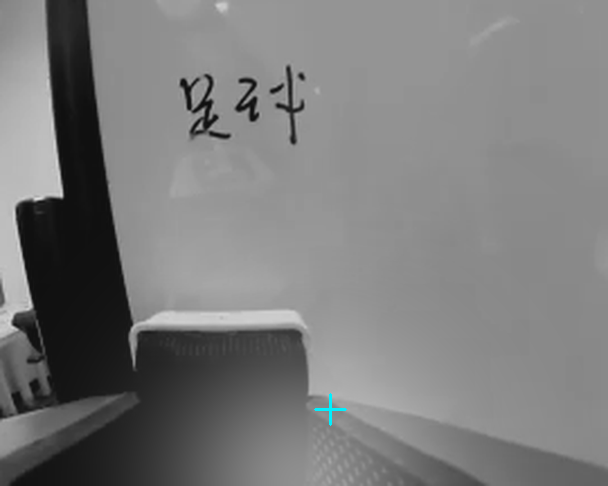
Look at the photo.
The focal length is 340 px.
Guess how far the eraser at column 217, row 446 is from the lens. 3.4 inches
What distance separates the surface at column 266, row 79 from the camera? 4.7 inches
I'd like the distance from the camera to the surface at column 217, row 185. 4.8 inches
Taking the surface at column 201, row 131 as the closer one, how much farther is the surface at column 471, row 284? 0.8 inches
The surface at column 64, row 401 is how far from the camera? 4.5 inches
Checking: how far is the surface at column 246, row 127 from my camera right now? 4.8 inches
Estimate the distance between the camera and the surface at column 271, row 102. 4.8 inches
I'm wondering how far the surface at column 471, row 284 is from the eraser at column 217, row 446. 4.5 inches
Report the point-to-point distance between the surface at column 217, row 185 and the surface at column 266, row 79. 1.7 inches
